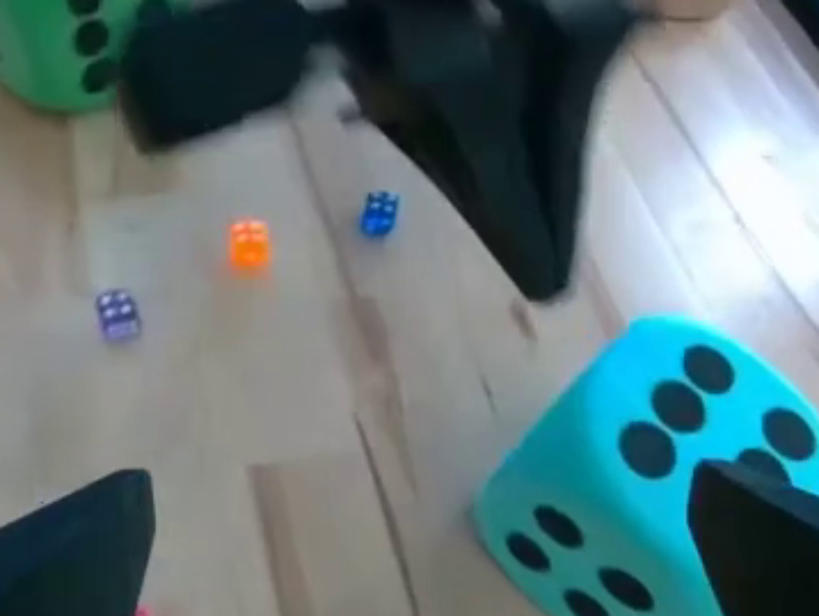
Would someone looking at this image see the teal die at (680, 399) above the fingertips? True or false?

True.

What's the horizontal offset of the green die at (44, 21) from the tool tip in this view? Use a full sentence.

I need to move sideways to line up with the green die at (44, 21), and the move is 13.6 centimetres to the left.

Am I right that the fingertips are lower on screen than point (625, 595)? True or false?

False.

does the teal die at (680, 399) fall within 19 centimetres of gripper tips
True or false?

True.

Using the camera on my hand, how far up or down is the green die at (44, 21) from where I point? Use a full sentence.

In gripper coordinates, the vertical delta from the gripper's pointing axis to the green die at (44, 21) is 8.5 centimetres up.

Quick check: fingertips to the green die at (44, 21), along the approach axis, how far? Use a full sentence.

Along the tool axis, the green die at (44, 21) sits beyond the tool tip by 21.7 centimetres.

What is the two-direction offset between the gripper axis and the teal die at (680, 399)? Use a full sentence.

To center the teal die at (680, 399) on the tool axis, the gripper moves 7.9 centimetres to the right and 2.4 centimetres down.

